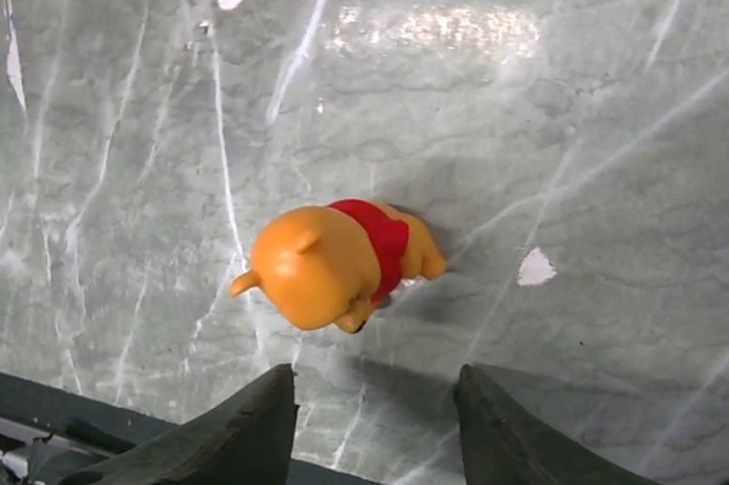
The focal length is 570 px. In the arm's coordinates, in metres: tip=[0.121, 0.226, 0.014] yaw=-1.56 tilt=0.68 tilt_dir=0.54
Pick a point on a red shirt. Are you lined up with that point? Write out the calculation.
Red shirt: at (387, 232)
Spot straight below the gripper: (393, 365)
Error right in the picture ~ 0.009 m
Error up in the picture ~ 0.042 m
Picture right, in the arm's axes = (cos(yaw), sin(yaw)) = (cos(-1.56), sin(-1.56)) = (0.011, -1.000)
Picture up, in the arm's axes = (-sin(yaw), cos(yaw)) = (1.000, 0.011)
Move = error right * picture right + error up * picture up = 0.009 * (0.011, -1.000) + 0.042 * (1.000, 0.011) = (0.042, -0.009) m
Target = tip + move = (0.121, 0.226) + (0.042, -0.009) = (0.163, 0.217) m
Length of the move = sqrt(0.042**2 + (-0.009)**2) = 0.043 m
Lined up (within 0.02 m)? 0.043 >= 0.02, so no
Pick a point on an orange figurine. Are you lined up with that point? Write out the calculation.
Orange figurine: at (325, 261)
Spot straight below the gripper: (393, 365)
Error right in the picture ~ 0.006 m, ignoring height (the point only appears left of the landing spot because of the viewpoint)
Error up in the picture ~ 0.040 m
Picture right, in the arm's axes = (cos(yaw), sin(yaw)) = (cos(-1.56), sin(-1.56)) = (0.011, -1.000)
Picture up, in the arm's axes = (-sin(yaw), cos(yaw)) = (1.000, 0.011)
Move = error right * picture right + error up * picture up = 0.006 * (0.011, -1.000) + 0.040 * (1.000, 0.011) = (0.040, -0.006) m
Target = tip + move = (0.121, 0.226) + (0.040, -0.006) = (0.161, 0.220) m
Length of the move = sqrt(0.040**2 + (-0.006)**2) = 0.040 m
Lined up (within 0.02 m)? 0.040 >= 0.02, so no
